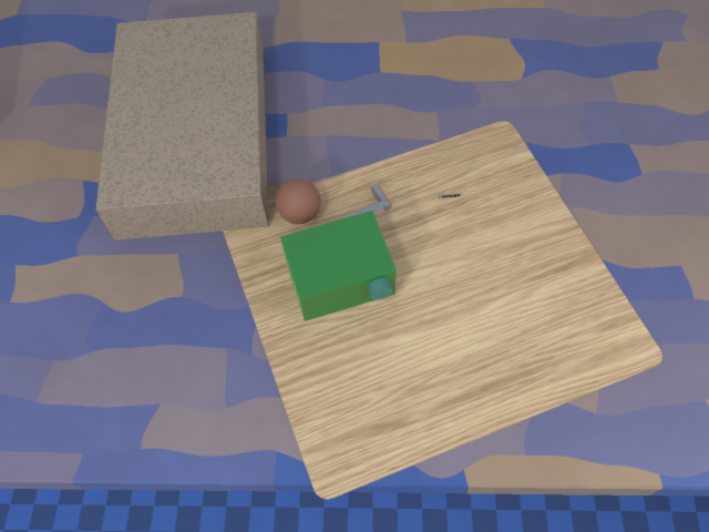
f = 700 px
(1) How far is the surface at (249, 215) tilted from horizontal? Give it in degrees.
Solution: 90 deg
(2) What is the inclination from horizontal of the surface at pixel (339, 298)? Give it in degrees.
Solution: 90 deg
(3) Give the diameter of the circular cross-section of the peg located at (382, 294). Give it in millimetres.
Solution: 19 millimetres
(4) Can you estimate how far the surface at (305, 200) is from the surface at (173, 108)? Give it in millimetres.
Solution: 164 millimetres
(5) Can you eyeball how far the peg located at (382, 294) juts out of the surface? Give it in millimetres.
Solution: 10 millimetres
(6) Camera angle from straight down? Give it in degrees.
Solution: 29 deg
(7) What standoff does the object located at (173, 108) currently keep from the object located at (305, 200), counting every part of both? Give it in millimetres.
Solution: 10 millimetres
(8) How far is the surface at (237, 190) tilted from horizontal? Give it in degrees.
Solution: 0 deg
